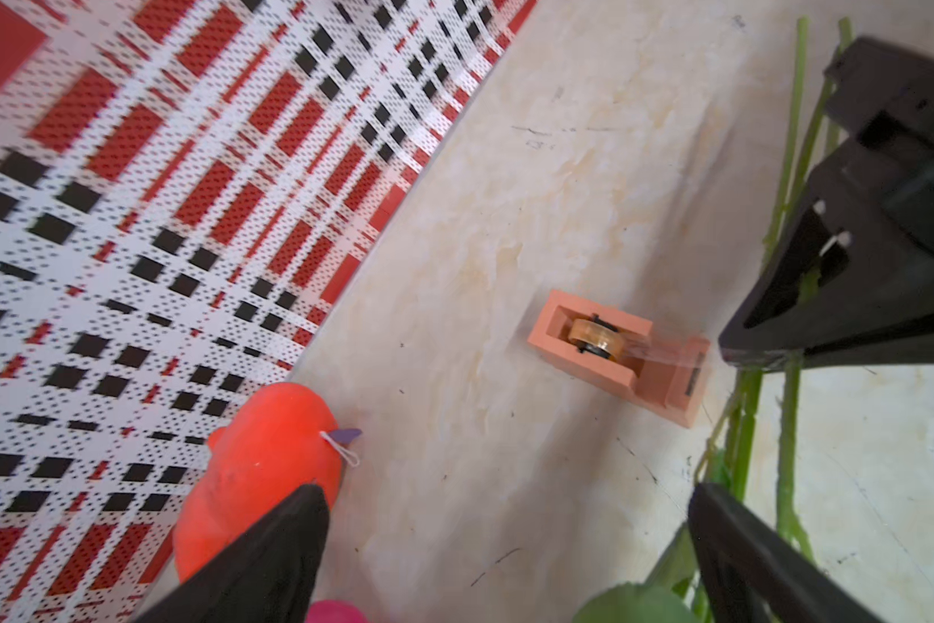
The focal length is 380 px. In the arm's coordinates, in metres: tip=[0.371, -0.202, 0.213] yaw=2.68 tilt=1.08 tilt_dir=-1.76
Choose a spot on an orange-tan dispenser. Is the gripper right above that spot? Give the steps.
Orange-tan dispenser: pixel (620, 359)
Where the gripper would land: (647, 523)
Offset right in the image ≈ 0.007 m (measured parallel to the ground, though from here the point appears left of the landing spot)
Offset up in the image ≈ 0.089 m
Image right, in the arm's axes = (cos(yaw), sin(yaw)) = (cos(2.68), sin(2.68)) = (-0.895, 0.445)
Image up, in the arm's axes = (-sin(yaw), cos(yaw)) = (-0.445, -0.895)
Move = offset right × image right + offset up × image up = 0.007 × (-0.895, 0.445) + 0.089 × (-0.445, -0.895) = (-0.046, -0.077) m
Target = tip + move = (0.371, -0.202) + (-0.046, -0.077) = (0.325, -0.279) m
Distance to move = √((-0.046)² + (-0.077)²) = 0.090 m
Lined up (within 0.02 m)? 0.090 ≥ 0.02, so no
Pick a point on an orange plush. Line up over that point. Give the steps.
Orange plush: pixel (261, 464)
Where the gripper would land: (647, 523)
Offset right in the image ≈ -0.271 m
Offset up in the image ≈ 0.039 m
Image right, in the arm's axes = (cos(yaw), sin(yaw)) = (cos(2.68), sin(2.68)) = (-0.895, 0.445)
Image up, in the arm's axes = (-sin(yaw), cos(yaw)) = (-0.445, -0.895)
Move = offset right × image right + offset up × image up = -0.271 × (-0.895, 0.445) + 0.039 × (-0.445, -0.895) = (0.225, -0.155) m
Target = tip + move = (0.371, -0.202) + (0.225, -0.155) = (0.596, -0.357) m
Distance to move = √(0.225² + (-0.155)²) = 0.273 m
Lined up to begin with (within 0.02 m)? 0.273 ≥ 0.02, so no
